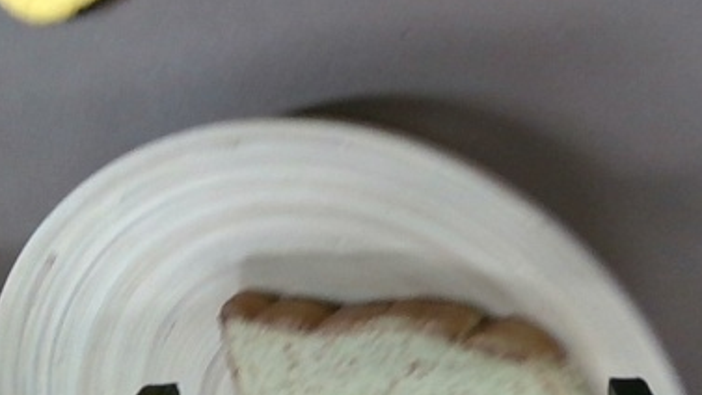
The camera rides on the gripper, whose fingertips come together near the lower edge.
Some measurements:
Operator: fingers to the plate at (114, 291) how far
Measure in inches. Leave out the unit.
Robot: 7.3
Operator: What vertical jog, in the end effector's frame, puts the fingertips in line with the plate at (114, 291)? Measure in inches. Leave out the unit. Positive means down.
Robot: 0.9
